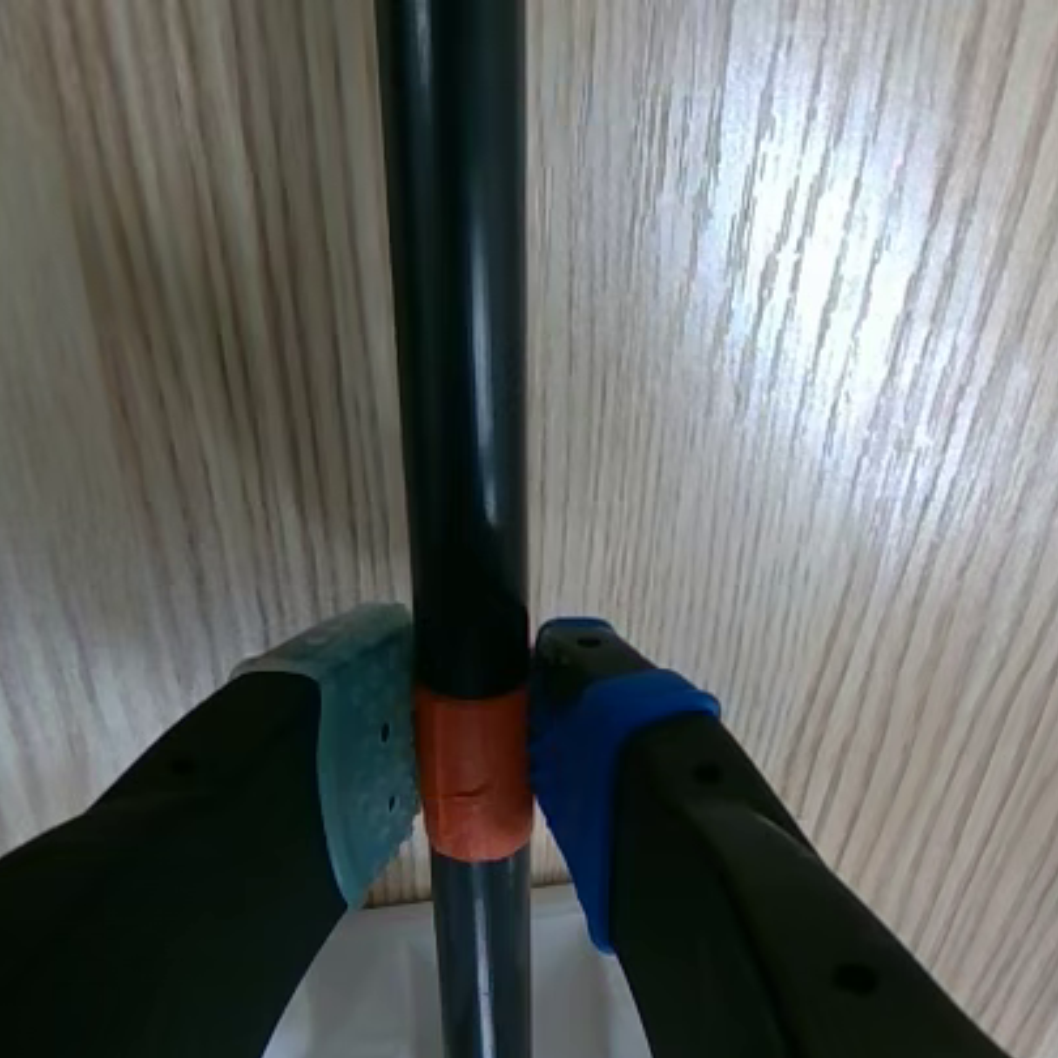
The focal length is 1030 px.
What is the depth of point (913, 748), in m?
0.163
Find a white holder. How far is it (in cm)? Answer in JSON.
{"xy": [361, 1046], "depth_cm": 13.8}
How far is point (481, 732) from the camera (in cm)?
10.3
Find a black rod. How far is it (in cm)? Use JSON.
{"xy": [450, 369], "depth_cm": 8.6}
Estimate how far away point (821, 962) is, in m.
0.064
